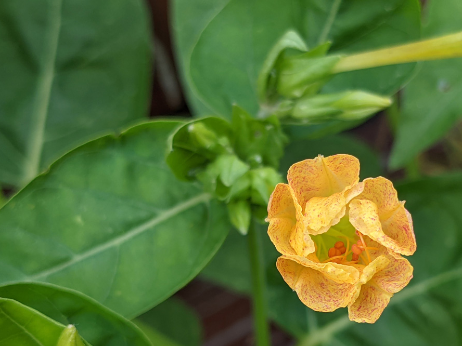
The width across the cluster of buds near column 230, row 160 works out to 2 cm.
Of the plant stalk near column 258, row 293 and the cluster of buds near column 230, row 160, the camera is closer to the cluster of buds.
